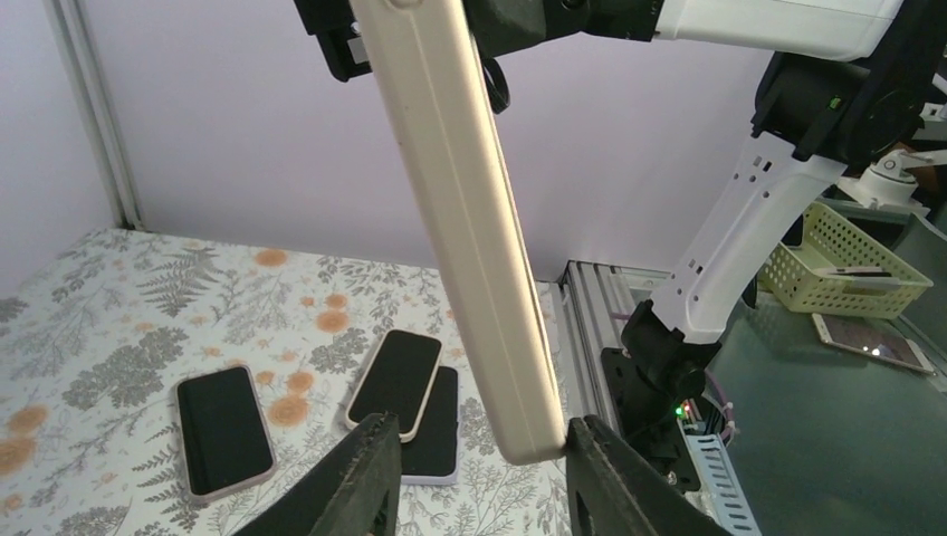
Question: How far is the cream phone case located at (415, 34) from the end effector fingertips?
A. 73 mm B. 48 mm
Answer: A.

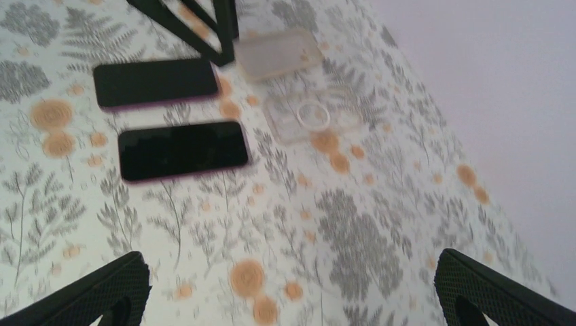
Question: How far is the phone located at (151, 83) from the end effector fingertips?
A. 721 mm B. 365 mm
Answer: B.

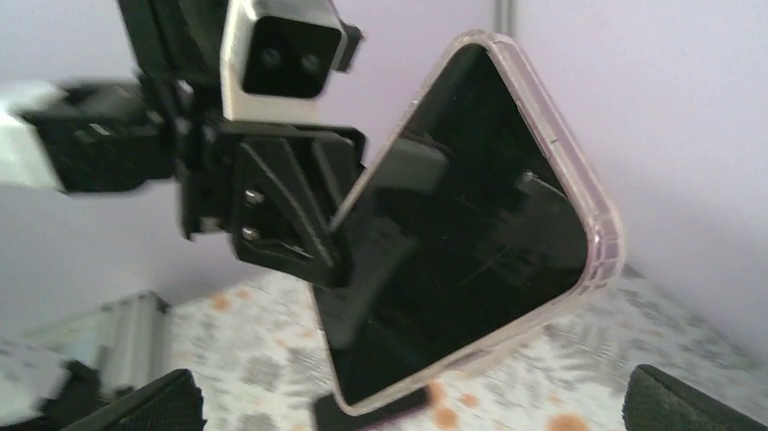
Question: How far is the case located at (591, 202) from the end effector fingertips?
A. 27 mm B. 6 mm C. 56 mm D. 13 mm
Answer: C.

